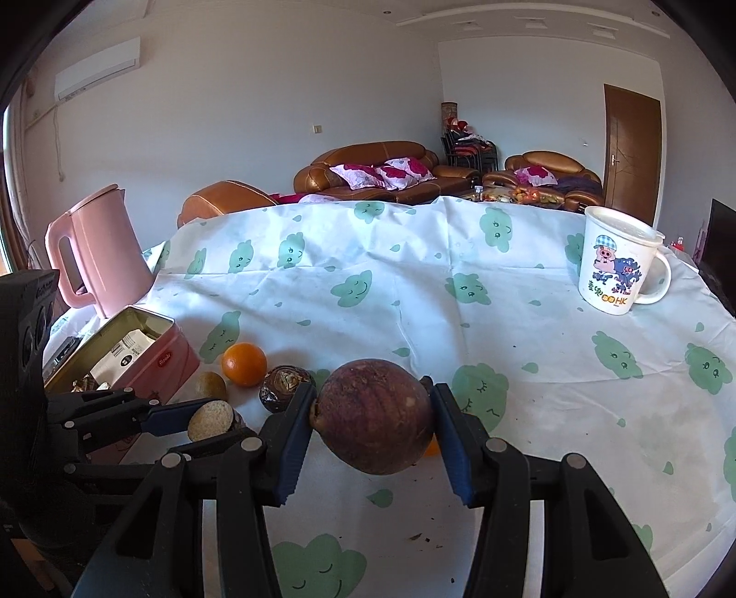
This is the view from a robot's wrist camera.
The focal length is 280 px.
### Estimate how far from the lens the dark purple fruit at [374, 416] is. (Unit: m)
The depth of the dark purple fruit at [374, 416] is 0.091 metres.

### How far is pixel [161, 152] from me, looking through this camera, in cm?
The estimated depth of pixel [161, 152] from the camera is 151.1 centimetres.

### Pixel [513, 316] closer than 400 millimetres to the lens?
Yes.

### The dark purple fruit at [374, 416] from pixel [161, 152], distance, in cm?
The vector from the dark purple fruit at [374, 416] to pixel [161, 152] has a length of 259.5 centimetres.

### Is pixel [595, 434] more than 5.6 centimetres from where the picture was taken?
Yes.

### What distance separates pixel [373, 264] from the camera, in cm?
From the lens, pixel [373, 264] is about 33.4 centimetres away.

